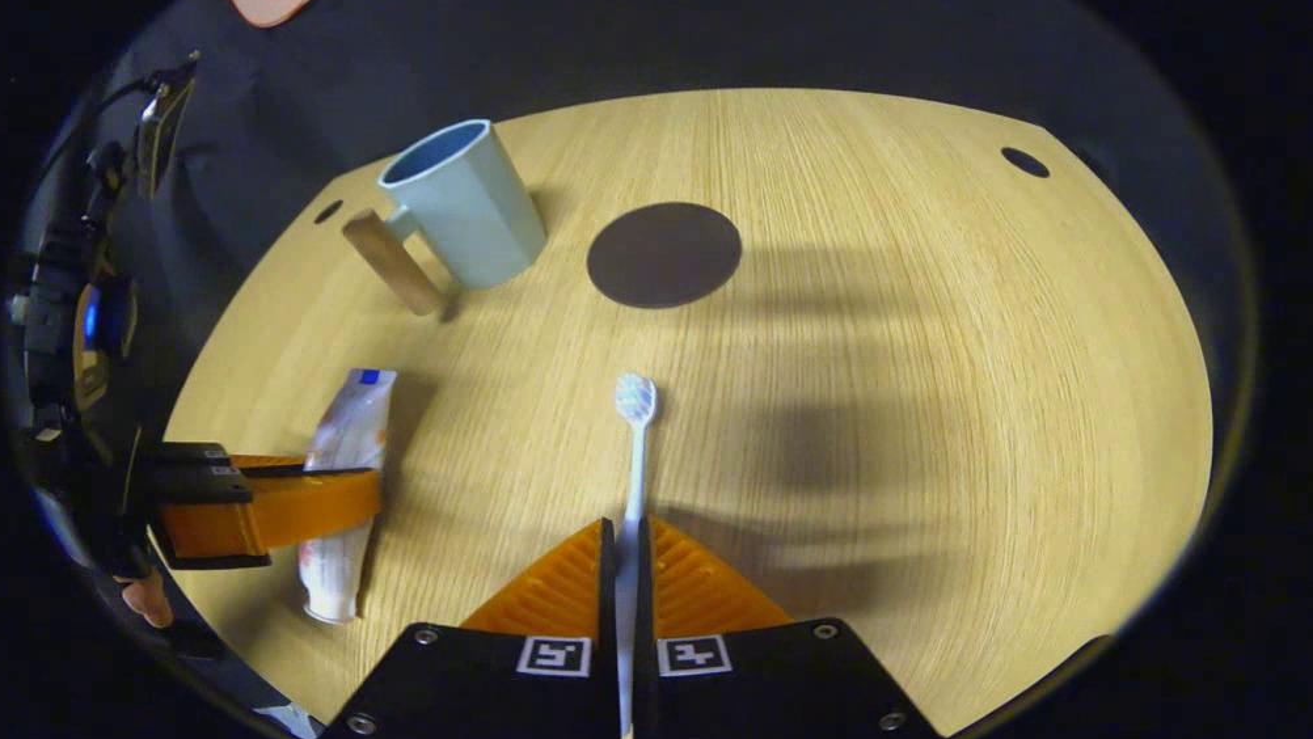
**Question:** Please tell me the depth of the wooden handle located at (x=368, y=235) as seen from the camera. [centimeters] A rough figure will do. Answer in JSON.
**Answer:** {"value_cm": 17}

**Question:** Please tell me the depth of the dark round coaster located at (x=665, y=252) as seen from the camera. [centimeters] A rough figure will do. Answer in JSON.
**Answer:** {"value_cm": 24}

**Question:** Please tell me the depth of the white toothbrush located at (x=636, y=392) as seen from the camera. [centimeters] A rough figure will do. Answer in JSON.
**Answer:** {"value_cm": 18}

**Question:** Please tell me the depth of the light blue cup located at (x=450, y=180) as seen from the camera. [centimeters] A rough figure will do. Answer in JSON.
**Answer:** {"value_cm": 18}

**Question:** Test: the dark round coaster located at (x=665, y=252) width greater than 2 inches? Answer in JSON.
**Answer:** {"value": true}

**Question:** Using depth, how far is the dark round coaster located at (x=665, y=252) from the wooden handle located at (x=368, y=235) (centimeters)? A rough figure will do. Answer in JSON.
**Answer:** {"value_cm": 16}

